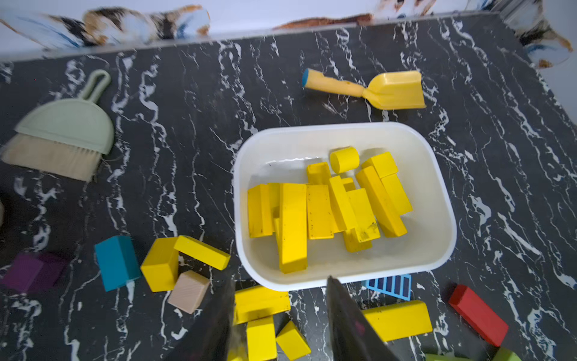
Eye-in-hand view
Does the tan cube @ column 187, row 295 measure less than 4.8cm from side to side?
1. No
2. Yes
2

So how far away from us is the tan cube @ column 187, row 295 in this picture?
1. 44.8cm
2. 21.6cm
2

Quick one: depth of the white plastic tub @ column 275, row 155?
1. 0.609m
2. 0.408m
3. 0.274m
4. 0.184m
3

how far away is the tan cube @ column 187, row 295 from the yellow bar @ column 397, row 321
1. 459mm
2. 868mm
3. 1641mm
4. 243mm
4

